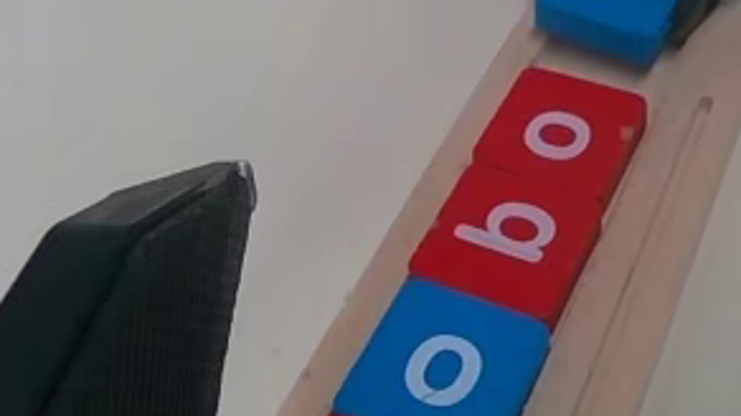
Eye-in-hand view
Any idea how wide the red block near [508, 239] is?
31mm
What is the true 3D distance from the blue block near [447, 371] to the red block near [508, 239]?
31mm
Tell me the distance from the viewpoint to the blue block near [447, 371].
180mm
